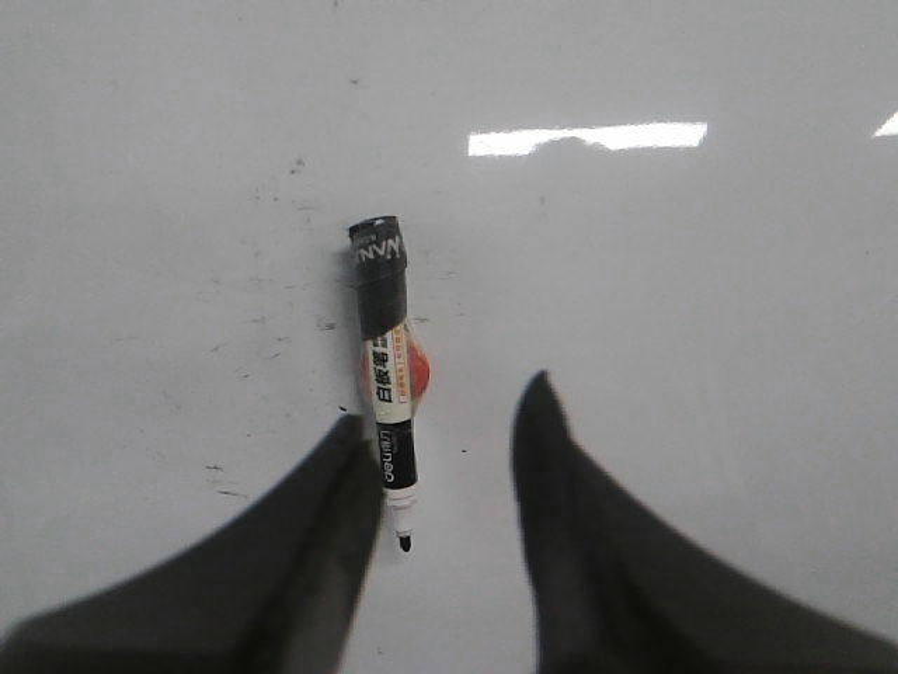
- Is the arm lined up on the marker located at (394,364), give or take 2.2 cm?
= No
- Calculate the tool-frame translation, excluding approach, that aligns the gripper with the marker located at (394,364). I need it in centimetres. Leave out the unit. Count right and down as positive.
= (-1.9, 4.4)
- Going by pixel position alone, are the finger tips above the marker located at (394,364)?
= No
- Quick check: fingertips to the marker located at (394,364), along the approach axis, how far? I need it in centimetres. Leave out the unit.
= 15.0
